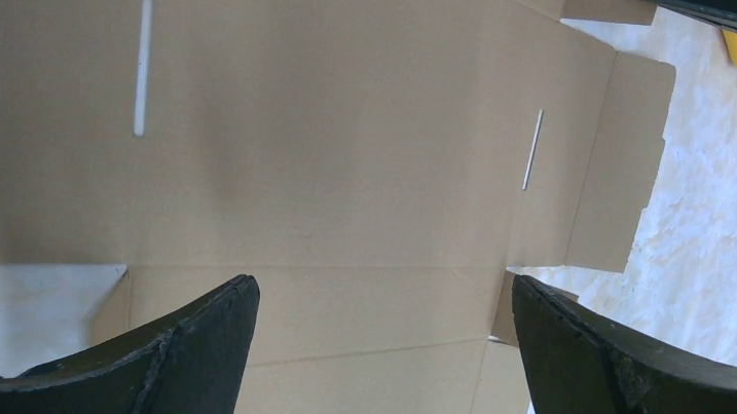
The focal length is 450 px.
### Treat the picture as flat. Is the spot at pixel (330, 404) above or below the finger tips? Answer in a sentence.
The spot at pixel (330, 404) appears below the finger tips in the picture.

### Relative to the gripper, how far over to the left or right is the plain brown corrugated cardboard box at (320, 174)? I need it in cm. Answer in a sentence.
It's 3.5 cm to the left.

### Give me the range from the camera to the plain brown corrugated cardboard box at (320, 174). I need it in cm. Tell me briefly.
24.7 cm.

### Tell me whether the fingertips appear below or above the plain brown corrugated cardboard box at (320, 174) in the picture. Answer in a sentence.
The fingertips appear below the plain brown corrugated cardboard box at (320, 174) in the picture.

